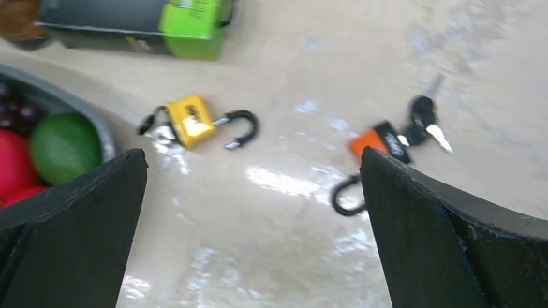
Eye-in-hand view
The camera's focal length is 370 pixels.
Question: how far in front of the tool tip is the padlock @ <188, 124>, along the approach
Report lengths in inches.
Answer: 5.3 in or so.

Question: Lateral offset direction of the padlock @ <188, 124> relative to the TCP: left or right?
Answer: Confirmed: left.

